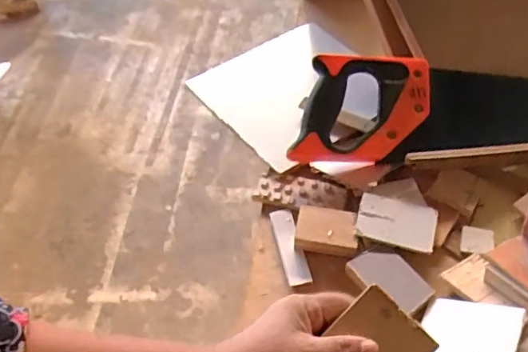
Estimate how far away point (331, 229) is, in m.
0.519
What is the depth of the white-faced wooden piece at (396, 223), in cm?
52.9
